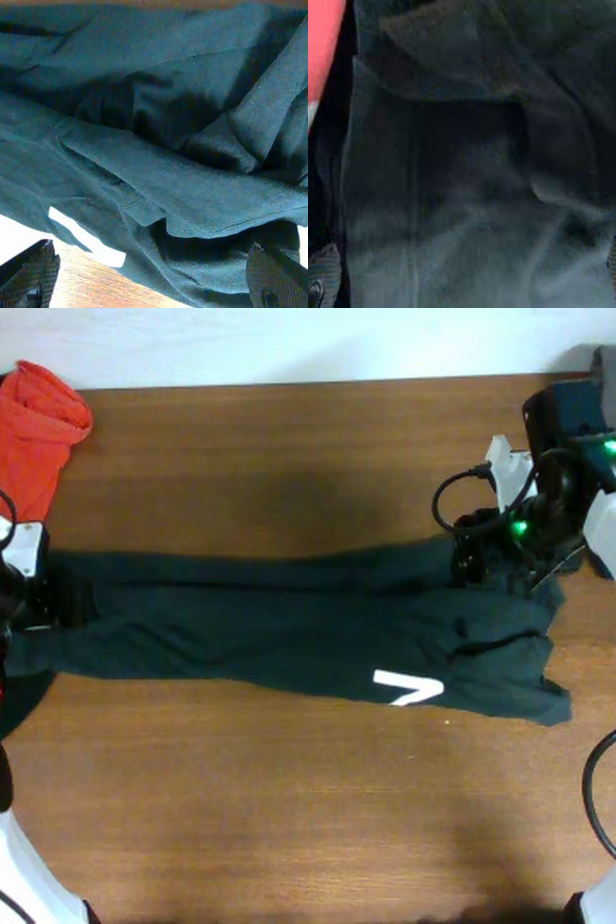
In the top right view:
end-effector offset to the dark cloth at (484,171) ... Right 0.4 cm, up 2.6 cm and forward 1.0 cm
